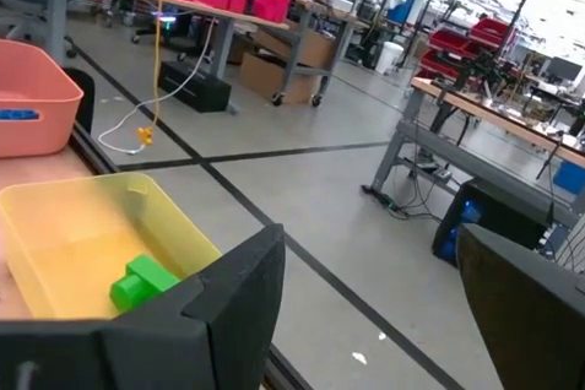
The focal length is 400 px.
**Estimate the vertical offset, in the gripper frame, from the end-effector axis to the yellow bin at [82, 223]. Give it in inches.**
4.8 in down

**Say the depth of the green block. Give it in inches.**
13.0 in

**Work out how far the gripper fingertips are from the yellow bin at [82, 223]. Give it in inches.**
14.4 in

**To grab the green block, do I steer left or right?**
left

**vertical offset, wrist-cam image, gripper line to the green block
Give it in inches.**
5.7 in down

